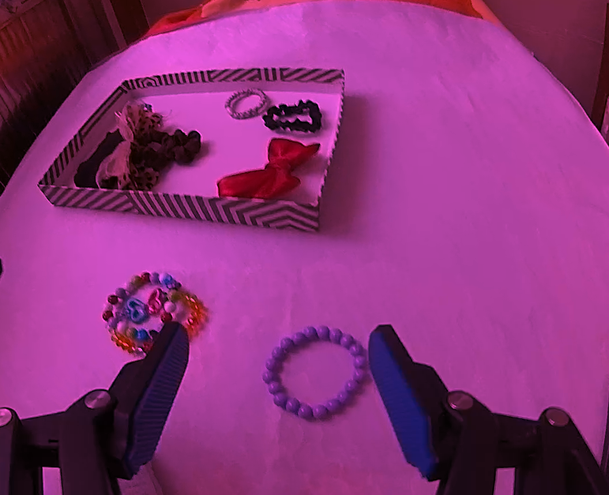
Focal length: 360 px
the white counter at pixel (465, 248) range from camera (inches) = 11.1
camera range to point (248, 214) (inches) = 11.5
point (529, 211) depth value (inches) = 11.8
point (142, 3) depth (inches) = 28.2
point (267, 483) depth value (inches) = 7.5
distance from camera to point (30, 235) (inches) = 12.7
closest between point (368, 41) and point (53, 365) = point (53, 365)
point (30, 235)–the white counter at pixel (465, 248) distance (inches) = 18.0
